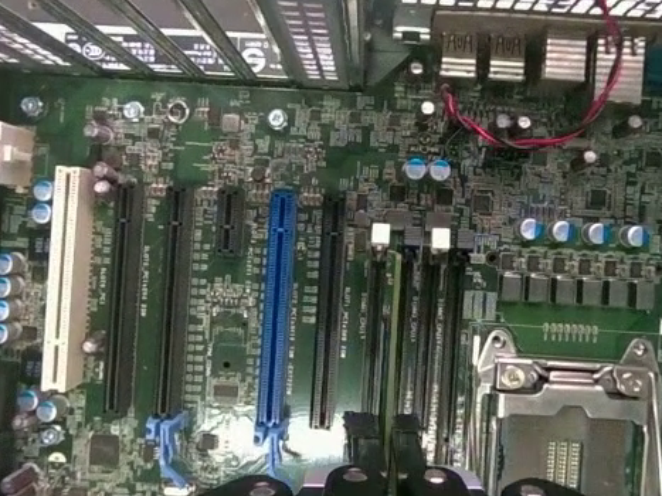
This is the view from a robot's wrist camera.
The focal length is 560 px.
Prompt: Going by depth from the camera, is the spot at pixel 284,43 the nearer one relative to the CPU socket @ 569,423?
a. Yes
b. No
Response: a

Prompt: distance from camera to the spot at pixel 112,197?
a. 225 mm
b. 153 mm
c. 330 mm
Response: a

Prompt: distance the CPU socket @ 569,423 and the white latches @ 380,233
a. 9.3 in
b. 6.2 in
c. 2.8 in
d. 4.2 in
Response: d

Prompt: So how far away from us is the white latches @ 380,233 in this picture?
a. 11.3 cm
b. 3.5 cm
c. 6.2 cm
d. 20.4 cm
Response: d

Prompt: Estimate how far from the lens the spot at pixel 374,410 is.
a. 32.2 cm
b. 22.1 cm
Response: b

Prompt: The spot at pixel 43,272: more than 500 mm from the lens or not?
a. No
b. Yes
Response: a

